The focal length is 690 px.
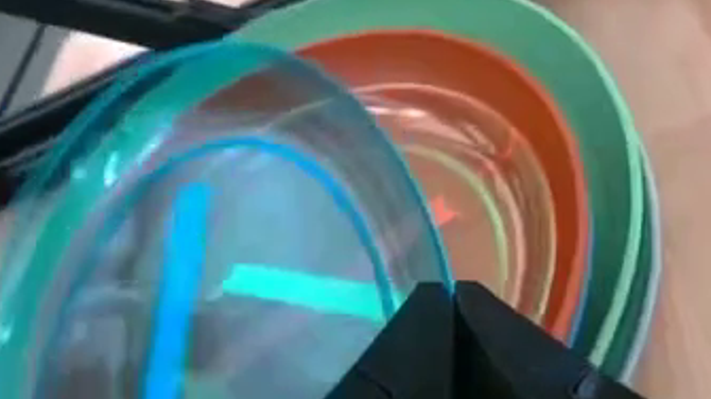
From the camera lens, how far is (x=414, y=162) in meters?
0.23

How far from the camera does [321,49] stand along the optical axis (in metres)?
0.26

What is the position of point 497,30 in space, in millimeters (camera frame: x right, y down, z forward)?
(51, -60, 243)

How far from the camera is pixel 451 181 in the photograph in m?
0.22

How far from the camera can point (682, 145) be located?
235mm

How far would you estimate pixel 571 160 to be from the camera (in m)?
0.19

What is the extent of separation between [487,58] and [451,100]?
0.73 inches

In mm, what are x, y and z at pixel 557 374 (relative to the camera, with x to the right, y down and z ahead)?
(21, 19, 73)

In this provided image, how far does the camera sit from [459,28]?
0.837 ft

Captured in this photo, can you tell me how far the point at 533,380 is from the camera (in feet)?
0.23

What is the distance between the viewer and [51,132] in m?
0.44

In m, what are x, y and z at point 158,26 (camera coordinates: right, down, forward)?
(-0.097, -0.086, 0.343)

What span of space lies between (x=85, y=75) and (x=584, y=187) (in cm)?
37.6

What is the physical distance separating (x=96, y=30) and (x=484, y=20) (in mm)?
198

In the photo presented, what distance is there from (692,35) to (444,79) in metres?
0.11

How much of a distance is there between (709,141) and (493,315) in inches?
6.97

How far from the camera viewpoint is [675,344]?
19.7 centimetres
